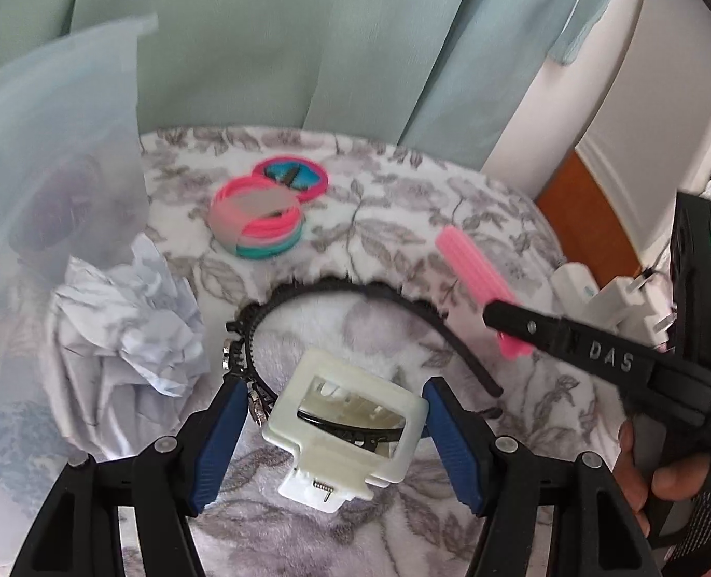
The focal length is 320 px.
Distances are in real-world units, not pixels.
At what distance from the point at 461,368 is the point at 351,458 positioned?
0.128 metres

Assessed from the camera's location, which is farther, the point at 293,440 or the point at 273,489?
the point at 273,489

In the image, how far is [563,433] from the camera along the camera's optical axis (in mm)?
191

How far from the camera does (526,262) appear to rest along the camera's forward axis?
0.983 feet

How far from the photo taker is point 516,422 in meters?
0.188

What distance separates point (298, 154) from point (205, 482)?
1.023 feet

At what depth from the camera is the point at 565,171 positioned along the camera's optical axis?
0.331 m

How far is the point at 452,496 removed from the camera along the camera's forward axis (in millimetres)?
150

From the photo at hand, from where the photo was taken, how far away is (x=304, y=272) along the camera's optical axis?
22.0cm

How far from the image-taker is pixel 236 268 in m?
0.209

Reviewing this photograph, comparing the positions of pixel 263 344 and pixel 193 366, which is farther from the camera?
pixel 263 344

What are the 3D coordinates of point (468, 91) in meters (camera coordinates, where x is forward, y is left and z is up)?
(0.279, -0.124, 0.210)

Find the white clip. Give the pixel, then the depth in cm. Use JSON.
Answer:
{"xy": [350, 431], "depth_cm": 10.9}

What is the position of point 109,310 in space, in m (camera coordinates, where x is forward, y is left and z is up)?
(0.081, 0.080, -0.007)

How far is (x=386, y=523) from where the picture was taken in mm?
135

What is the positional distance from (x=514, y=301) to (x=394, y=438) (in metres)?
0.128

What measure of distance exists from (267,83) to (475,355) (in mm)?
313

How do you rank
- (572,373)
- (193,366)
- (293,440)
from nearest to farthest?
(293,440), (193,366), (572,373)
